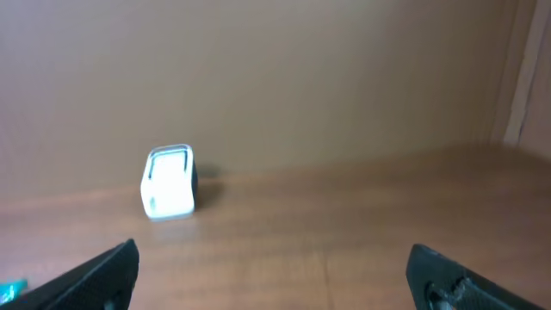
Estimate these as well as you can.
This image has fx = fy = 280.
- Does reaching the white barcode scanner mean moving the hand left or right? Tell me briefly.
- In this image, the white barcode scanner sits on the gripper's left.
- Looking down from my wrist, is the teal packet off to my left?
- yes
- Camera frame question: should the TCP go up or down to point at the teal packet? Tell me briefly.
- In image space, the end effector points at the teal packet after moving down.
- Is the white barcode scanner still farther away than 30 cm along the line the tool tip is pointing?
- yes
